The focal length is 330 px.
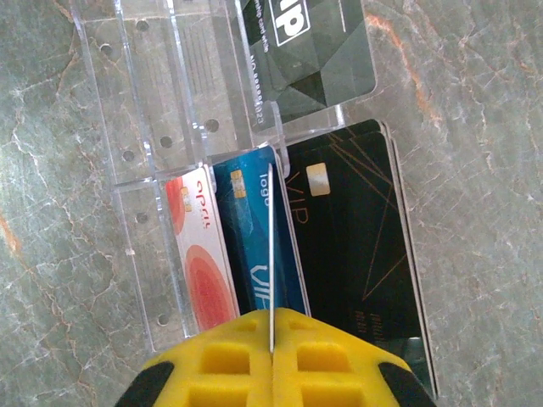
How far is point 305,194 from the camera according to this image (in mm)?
118

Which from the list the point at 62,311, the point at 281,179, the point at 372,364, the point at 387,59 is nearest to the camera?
the point at 372,364

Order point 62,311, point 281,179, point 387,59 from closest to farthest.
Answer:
point 281,179 → point 62,311 → point 387,59

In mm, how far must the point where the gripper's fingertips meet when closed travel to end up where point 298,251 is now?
27

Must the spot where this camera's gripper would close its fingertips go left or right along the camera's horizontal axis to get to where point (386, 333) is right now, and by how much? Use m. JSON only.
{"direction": "right", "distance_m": 0.036}

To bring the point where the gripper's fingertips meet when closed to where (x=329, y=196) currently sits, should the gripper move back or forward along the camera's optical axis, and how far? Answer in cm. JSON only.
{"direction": "forward", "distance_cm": 1.8}

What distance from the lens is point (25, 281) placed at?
183 mm

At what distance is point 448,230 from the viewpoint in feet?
0.756

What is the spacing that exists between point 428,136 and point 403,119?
22 millimetres

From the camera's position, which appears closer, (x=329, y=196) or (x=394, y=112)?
(x=329, y=196)

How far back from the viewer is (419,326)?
10.0cm

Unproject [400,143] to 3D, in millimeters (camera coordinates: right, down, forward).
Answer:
(85, -39, 223)

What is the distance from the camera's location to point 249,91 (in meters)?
0.138

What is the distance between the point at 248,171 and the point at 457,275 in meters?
0.189

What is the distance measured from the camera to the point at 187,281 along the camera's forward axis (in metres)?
0.161

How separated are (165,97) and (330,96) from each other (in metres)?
0.117

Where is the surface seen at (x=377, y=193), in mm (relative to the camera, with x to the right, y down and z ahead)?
(31, -2, 101)

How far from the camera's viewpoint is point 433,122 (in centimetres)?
22.8

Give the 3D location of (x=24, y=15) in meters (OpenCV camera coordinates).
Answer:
(-0.139, -0.103, 0.183)

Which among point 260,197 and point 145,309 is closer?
point 260,197

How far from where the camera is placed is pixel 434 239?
228mm

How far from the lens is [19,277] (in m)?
0.183

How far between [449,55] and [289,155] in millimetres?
182

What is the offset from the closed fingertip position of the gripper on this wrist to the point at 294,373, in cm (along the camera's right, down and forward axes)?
(0.3, -0.4, -3.4)

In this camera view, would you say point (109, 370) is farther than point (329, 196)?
Yes

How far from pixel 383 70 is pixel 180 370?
0.219 meters

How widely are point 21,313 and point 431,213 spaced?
25.9 cm
